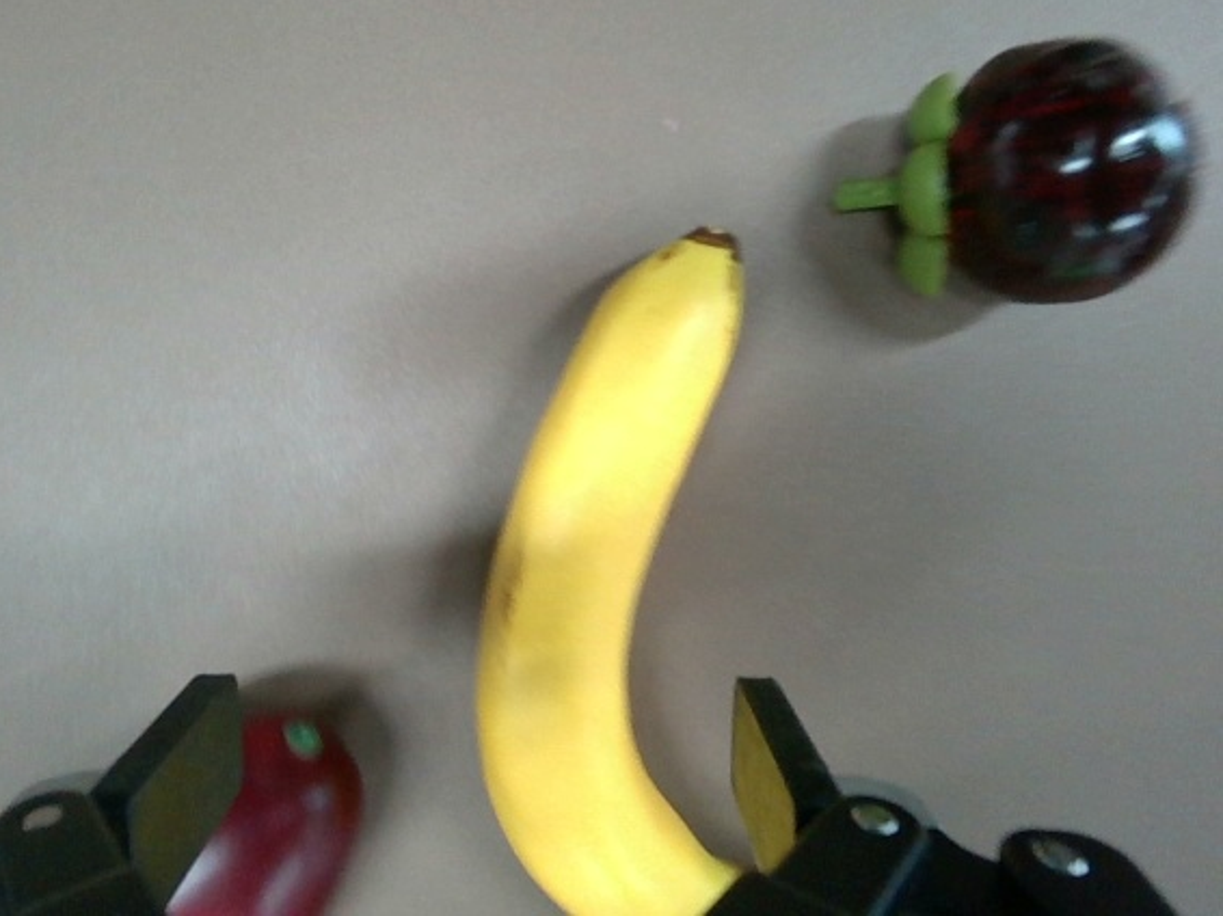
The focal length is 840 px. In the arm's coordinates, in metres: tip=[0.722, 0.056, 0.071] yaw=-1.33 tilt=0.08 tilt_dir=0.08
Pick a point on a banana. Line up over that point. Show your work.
Banana: pixel (586, 593)
Going straight down, the gripper lands at: (493, 664)
Gap right in the picture ~ 0.022 m
Gap up in the picture ~ 0.017 m
Picture right, in the arm's axes = (cos(yaw), sin(yaw)) = (cos(-1.33), sin(-1.33)) = (0.238, -0.971)
Picture up, in the arm's axes = (-sin(yaw), cos(yaw)) = (0.971, 0.238)
Move = gap right * picture right + gap up * picture up = 0.022 * (0.238, -0.971) + 0.017 * (0.971, 0.238) = (0.022, -0.017) m
New position = tip + move = (0.722, 0.056) + (0.022, -0.017) = (0.744, 0.039) m
Length of the move = sqrt(0.022**2 + (-0.017)**2) = 0.028 m
Already lined up (within 0.02 m)? 0.028 >= 0.02, so no
